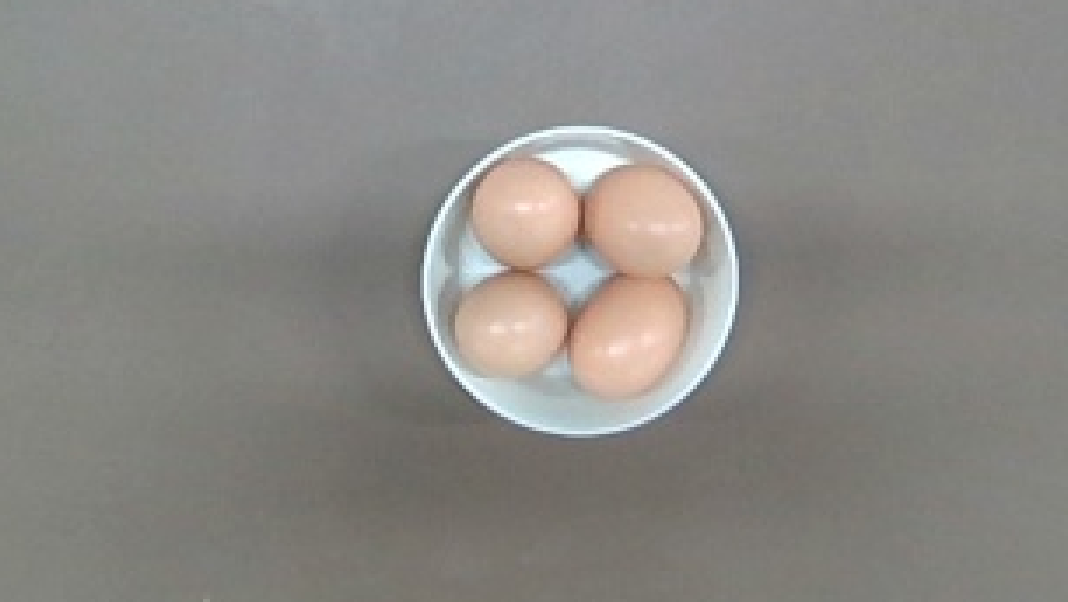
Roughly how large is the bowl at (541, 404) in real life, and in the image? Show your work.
Actual size ≈ 12.2 cm
Edge pixels: (421, 281), (737, 281)
Size in pixels = 737 − 421 = 316 px
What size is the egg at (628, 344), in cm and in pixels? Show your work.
Actual size ≈ 4.6 cm
Edge pixels: (628, 278), (628, 397)
Size in pixels = 397 − 278 = 119 px
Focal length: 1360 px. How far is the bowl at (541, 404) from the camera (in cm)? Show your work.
Distance = focal length × actual size ÷ size in pixels = 1360 × 12.2 ÷ 316 = 52.5 cm
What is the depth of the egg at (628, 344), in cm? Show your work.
Distance = focal length × actual size ÷ size in pixels = 1360 × 4.6 ÷ 119 = 52.6 cm
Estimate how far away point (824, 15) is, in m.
0.553
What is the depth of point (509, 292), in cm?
51.7
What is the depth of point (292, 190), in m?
0.556
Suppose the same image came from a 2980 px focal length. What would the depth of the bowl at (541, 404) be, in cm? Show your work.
Distance = focal length × actual size ÷ size in pixels = 2980 × 12.2 ÷ 316 = 115.1 cm
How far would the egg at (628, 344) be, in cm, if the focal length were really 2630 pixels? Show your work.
Distance = focal length × actual size ÷ size in pixels = 2630 × 4.6 ÷ 119 = 101.7 cm
